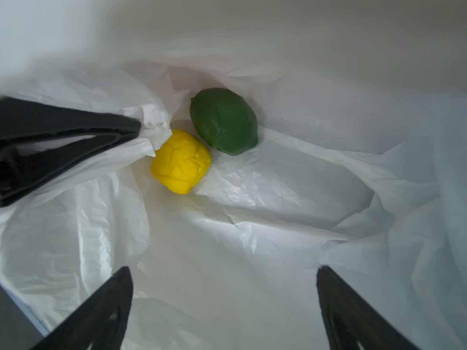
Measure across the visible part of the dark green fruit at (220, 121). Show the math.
Physical span ≈ 6.5 cm
Edge pixels: (198, 133), (250, 107)
Span in the image = √((250 − 198)² + (133 − 107)²) = 58 px
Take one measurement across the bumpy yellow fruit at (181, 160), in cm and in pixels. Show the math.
Physical span ≈ 6.3 cm
Edge pixels: (163, 184), (198, 140)
Span in the image = √((198 − 163)² + (184 − 140)²) = 56 px
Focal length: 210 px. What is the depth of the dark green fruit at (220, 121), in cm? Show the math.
Depth = focal length × physical span / span in the image = 210 × 6.5 / 58 = 23.5 cm
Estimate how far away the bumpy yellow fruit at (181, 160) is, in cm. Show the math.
Depth = focal length × physical span / span in the image = 210 × 6.3 / 56 = 23.6 cm
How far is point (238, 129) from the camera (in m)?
0.228
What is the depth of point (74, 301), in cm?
13.7
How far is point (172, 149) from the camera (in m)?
0.236
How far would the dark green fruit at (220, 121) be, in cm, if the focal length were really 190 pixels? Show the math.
Depth = focal length × physical span / span in the image = 190 × 6.5 / 58 = 21.3 cm
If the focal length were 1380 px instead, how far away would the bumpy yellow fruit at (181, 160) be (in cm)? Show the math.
Depth = focal length × physical span / span in the image = 1380 × 6.3 / 56 = 155.2 cm
